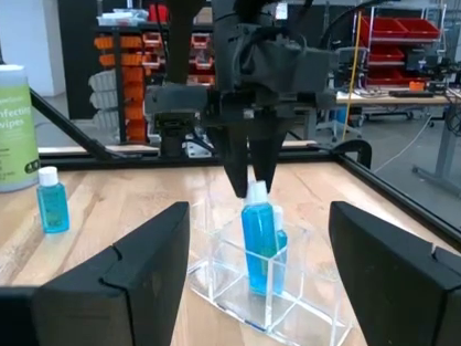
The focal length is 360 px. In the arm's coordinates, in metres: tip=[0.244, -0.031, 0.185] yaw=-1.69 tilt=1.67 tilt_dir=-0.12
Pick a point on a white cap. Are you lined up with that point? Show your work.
White cap: at (49, 178)
Where the gripper would land if lowered straight down: below the picture
Error right in the picture ≈ -0.244 m
Error up in the picture ≈ 0.350 m
Picture right, in the arm's axes = (cos(yaw), sin(yaw)) = (cos(-1.69), sin(-1.69)) = (-0.119, -0.993)
Picture up, in the arm's axes = (-sin(yaw), cos(yaw)) = (0.993, -0.119)
Move = error right × picture right + error up × picture up = -0.244 × (-0.119, -0.993) + 0.350 × (0.993, -0.119) = (0.377, 0.201) m
Goal = tip + move = (0.244, -0.031) + (0.377, 0.201) = (0.621, 0.170) m
Length of the move = √(0.377² + 0.201²) = 0.427 m
Lined up (within 0.02 m)? 0.427 ≥ 0.02, so no
